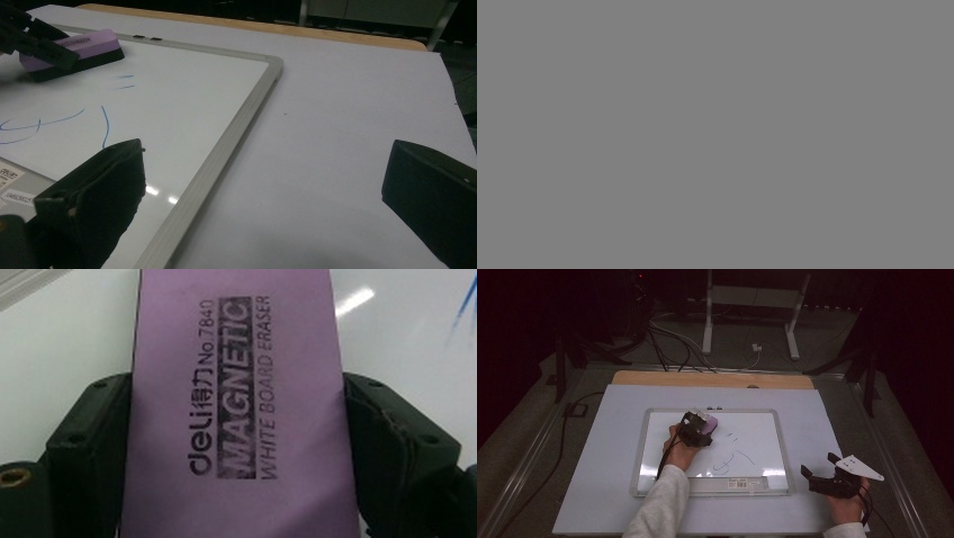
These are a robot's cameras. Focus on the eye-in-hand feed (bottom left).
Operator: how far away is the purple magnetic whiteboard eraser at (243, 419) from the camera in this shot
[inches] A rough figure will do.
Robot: It's about 3 in away.
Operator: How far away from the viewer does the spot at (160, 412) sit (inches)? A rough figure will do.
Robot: Approximately 3 in.
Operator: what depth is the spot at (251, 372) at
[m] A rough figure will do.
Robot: It's roughly 0.09 m from the lens.
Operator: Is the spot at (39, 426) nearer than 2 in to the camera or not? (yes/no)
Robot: No
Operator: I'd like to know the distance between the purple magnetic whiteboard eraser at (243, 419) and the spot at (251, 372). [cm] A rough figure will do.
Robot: Straight line: 1 cm.
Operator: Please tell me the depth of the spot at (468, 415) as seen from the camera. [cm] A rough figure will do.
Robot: 12 cm, roughly.
